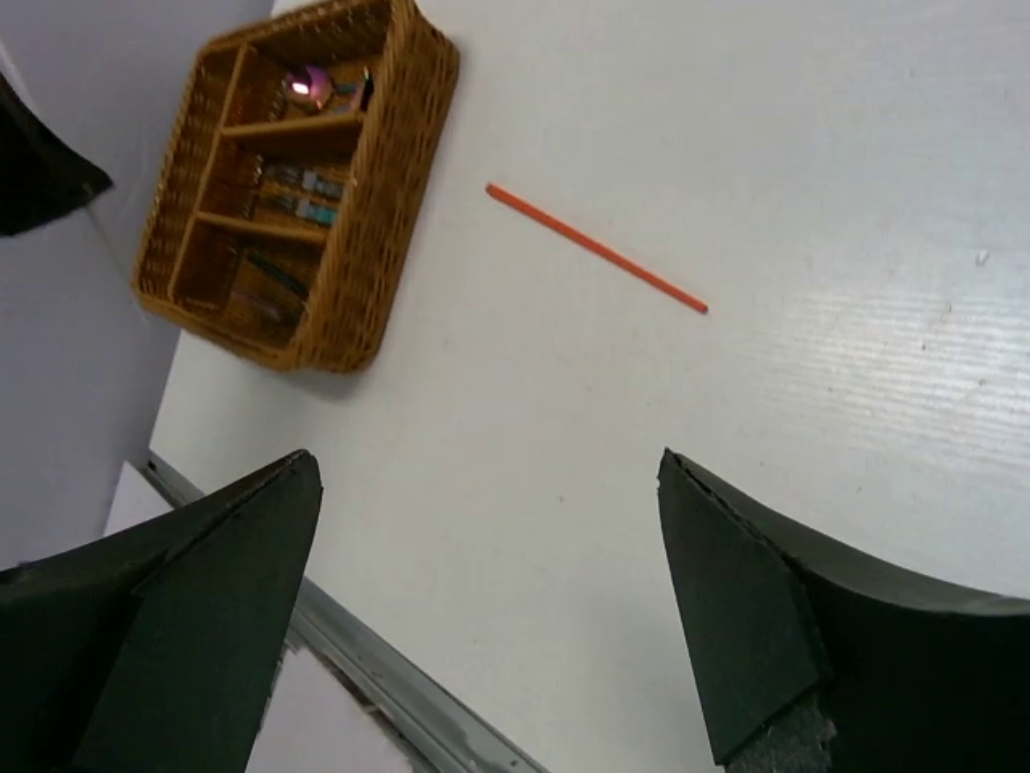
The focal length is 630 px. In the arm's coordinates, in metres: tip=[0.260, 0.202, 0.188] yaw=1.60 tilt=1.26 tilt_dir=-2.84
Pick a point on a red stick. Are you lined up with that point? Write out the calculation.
Red stick: at (494, 192)
Where the gripper would land, going straight down: (756, 517)
Error right in the picture ≈ -0.150 m
Error up in the picture ≈ 0.220 m
Picture right, in the arm's axes = (cos(yaw), sin(yaw)) = (cos(1.60), sin(1.60)) = (-0.029, 1.000)
Picture up, in the arm's axes = (-sin(yaw), cos(yaw)) = (-1.000, -0.029)
Move = error right * picture right + error up * picture up = -0.150 * (-0.029, 1.000) + 0.220 * (-1.000, -0.029) = (-0.216, -0.156) m
Goal = tip + move = (0.260, 0.202) + (-0.216, -0.156) = (0.044, 0.046) m
Length of the move = sqrt((-0.216)^2 + (-0.156)^2) = 0.266 m
Lined up (within 0.02 m)? 0.266 >= 0.02, so no
